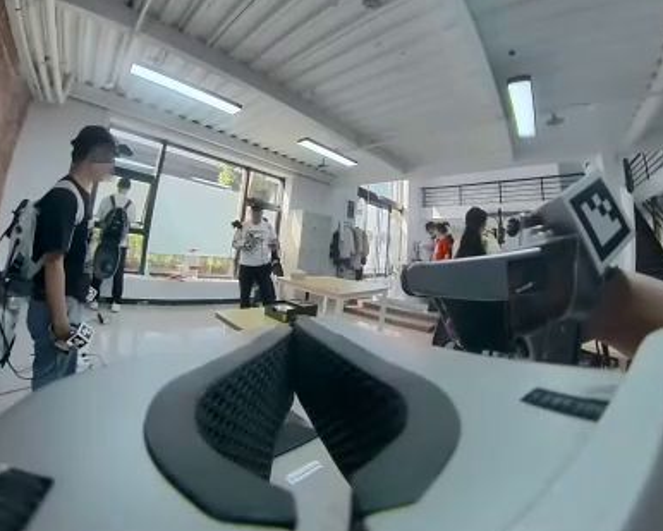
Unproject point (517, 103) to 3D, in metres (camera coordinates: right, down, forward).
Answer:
(1.686, -1.266, 1.748)

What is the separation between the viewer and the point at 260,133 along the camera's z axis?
3.543 metres

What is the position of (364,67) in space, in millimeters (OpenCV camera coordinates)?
(374, -1780, 1937)

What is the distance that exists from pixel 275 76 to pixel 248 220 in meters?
1.754

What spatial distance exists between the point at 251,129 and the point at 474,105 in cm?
306.5

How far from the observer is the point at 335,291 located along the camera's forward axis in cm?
259.6

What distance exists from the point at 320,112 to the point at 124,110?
104.53 inches

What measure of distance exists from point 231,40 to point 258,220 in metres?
2.056

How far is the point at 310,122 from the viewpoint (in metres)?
2.765

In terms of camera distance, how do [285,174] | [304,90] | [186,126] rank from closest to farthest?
[304,90] → [186,126] → [285,174]

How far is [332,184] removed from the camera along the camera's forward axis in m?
5.198

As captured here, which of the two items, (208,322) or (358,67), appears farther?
(208,322)

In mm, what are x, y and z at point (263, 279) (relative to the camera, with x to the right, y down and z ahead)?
(-810, 184, 3104)

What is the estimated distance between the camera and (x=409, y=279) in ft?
0.672

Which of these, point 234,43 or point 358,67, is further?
point 358,67

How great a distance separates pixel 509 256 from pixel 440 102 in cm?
304.9

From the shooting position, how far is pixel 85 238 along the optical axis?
76.4 centimetres

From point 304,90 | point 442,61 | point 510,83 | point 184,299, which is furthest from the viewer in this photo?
point 184,299

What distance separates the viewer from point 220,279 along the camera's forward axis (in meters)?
4.156

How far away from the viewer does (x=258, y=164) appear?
4.342 meters

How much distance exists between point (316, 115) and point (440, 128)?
1659 millimetres

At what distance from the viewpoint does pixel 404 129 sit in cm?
316.5
